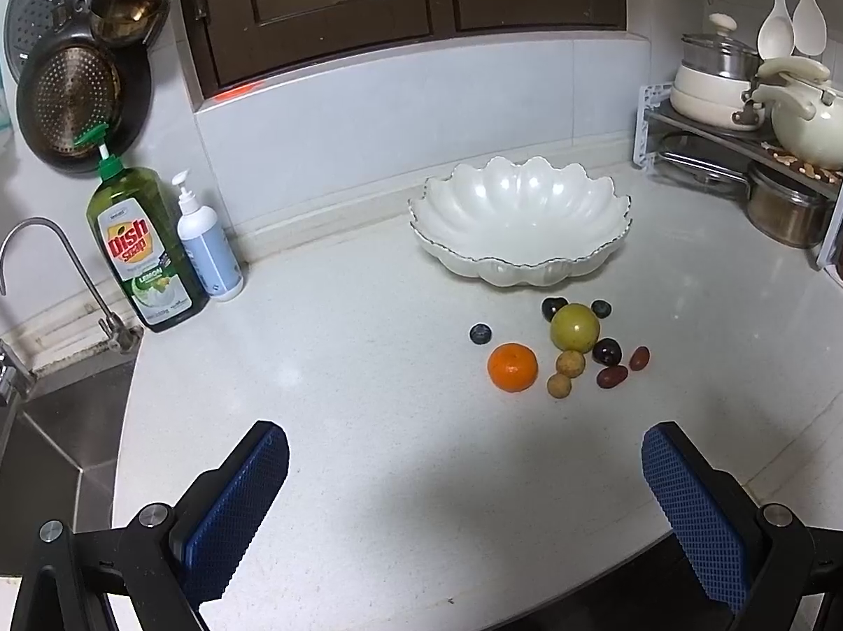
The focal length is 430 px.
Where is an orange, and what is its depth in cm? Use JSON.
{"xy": [513, 367], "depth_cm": 37.9}
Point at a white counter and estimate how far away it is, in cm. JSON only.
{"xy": [345, 422], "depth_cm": 37.9}
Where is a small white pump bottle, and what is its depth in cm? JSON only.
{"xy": [208, 247], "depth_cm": 48.4}
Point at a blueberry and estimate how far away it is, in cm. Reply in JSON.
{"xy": [481, 332], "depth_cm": 43.9}
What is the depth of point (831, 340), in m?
0.384
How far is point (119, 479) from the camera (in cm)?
32.1
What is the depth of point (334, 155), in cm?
58.6
